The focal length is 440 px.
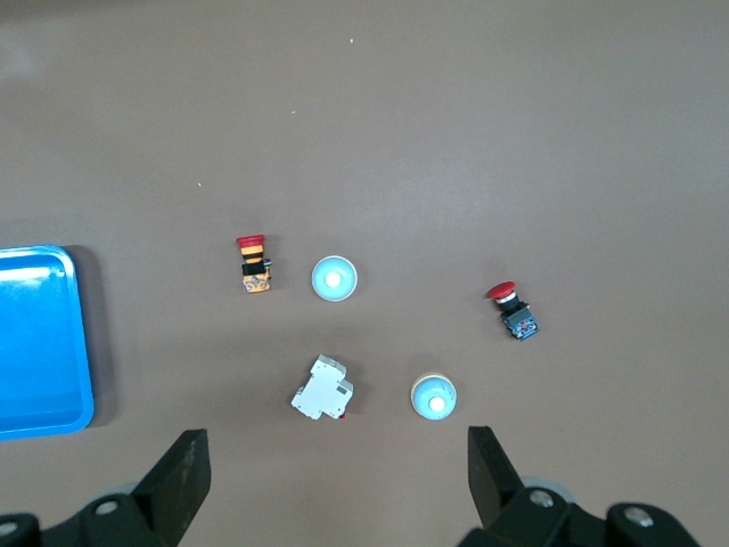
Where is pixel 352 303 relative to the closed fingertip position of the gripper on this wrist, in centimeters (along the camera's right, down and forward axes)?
(-1.0, -1.9, 46.9)

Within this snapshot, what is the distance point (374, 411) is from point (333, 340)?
121 millimetres

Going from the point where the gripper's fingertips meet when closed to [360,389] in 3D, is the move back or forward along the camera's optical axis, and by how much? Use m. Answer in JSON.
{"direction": "forward", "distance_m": 0.475}

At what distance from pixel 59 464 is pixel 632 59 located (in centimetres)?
101.0

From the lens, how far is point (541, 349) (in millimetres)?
636

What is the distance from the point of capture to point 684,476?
64.7cm

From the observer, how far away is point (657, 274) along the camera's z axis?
630mm

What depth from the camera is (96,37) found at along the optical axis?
2.001ft

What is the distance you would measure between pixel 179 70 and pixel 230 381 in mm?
447

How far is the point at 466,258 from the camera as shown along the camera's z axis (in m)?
0.63

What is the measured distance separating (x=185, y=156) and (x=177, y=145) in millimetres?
20

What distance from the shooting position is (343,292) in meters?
0.60

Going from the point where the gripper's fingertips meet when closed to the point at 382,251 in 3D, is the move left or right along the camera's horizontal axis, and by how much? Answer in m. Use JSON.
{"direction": "right", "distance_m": 0.033}

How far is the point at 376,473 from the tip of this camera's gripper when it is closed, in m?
0.54

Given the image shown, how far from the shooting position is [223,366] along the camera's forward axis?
63.6 cm

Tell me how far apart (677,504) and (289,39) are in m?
0.88

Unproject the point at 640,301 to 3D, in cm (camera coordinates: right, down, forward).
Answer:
(39.6, 3.8, 63.2)

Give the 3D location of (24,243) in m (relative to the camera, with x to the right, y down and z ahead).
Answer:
(-0.490, -0.046, 0.624)

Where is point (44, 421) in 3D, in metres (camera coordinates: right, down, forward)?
(-0.457, 0.207, 0.619)

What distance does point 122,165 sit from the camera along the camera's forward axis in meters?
0.62

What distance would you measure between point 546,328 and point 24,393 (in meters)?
0.76

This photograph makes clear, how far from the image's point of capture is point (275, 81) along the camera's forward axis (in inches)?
24.18
